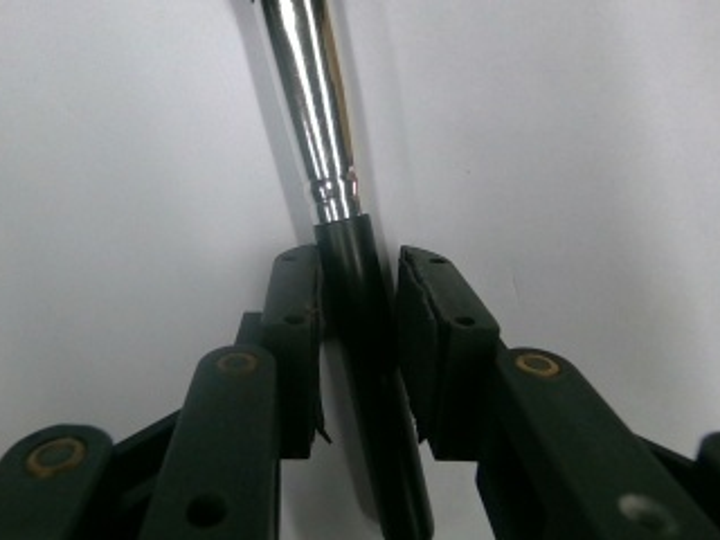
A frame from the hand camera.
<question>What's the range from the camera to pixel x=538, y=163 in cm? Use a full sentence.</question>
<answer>The z-distance from the camera to pixel x=538, y=163 is 11 centimeters.</answer>
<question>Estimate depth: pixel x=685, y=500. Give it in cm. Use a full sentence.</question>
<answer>From the lens, pixel x=685, y=500 is about 5 centimeters away.</answer>
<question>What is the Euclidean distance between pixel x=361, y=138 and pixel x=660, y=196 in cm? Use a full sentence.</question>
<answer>Pixel x=660, y=196 lies at a distance from pixel x=361, y=138 of about 7 centimeters.</answer>
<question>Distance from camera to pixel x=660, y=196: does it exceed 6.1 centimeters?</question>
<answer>yes</answer>
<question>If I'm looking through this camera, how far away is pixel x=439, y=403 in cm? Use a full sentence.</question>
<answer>The distance from the camera to pixel x=439, y=403 is 7 centimeters.</answer>
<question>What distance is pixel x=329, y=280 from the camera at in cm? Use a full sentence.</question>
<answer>The image puts pixel x=329, y=280 at a depth of 9 centimeters.</answer>
